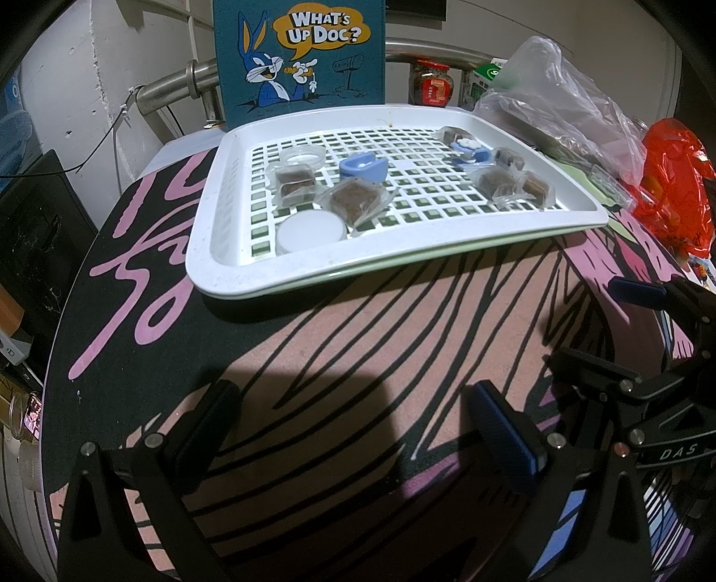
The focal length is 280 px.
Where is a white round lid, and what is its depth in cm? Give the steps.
Location: (311, 226)
Opposite edges: (276, 236), (343, 221)
Size in pixels = sqrt((343 - 276)^2 + (236 - 221)^2) = 69 px
Actual size: about 3.6 cm
Distance from the camera = focal length * actual size / size in pixels = 280 * 3.6 / 69 = 14.6 cm
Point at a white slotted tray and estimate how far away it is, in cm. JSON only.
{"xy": [210, 233], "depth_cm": 11.9}
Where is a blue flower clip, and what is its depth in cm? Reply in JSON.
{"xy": [470, 150], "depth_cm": 19.6}
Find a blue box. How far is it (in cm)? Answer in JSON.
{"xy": [363, 167], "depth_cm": 16.8}
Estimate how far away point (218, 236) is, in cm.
12.7
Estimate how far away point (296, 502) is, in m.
0.08
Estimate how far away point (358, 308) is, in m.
0.13
